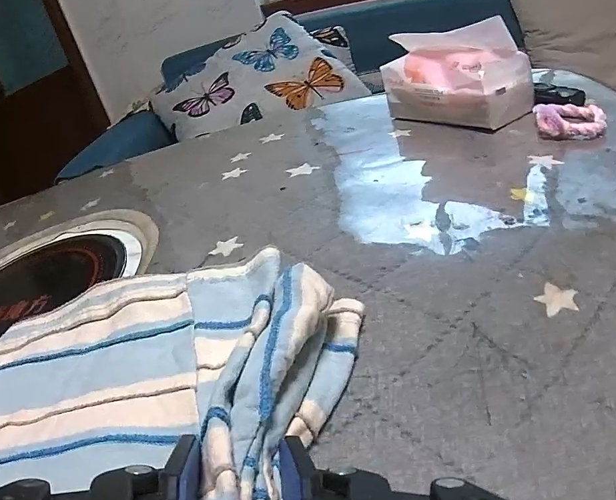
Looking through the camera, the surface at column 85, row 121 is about 2228 mm away.
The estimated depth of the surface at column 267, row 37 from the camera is 1598 mm.
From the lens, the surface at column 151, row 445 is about 152 mm away.
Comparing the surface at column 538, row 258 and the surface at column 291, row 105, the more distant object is the surface at column 291, row 105.
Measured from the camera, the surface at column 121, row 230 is 420 mm away.
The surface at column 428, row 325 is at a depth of 212 mm.
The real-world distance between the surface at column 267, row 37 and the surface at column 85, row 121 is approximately 1140 mm.
